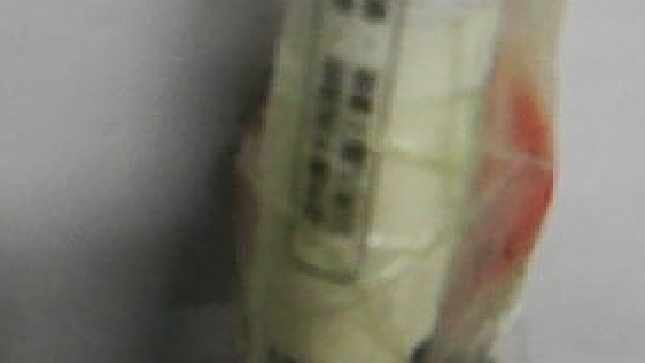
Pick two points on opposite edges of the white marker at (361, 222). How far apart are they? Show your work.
Physical span ≈ 1.8 cm
Edges: (254, 200), (472, 245)
Span in the image = √((472 - 254)² + (245 - 200)²) = 223 px
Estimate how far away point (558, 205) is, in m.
0.12
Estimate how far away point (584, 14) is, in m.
0.11
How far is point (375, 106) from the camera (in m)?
0.08
